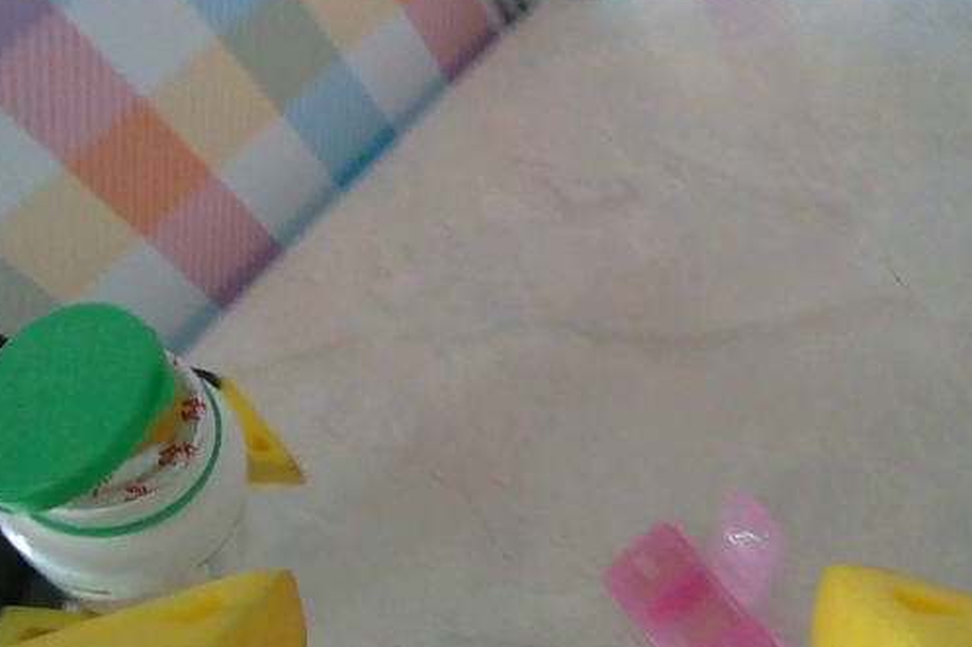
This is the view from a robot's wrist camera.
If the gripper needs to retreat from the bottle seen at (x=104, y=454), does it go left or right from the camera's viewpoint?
Right.
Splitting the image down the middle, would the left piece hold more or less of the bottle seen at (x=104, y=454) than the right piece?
More.
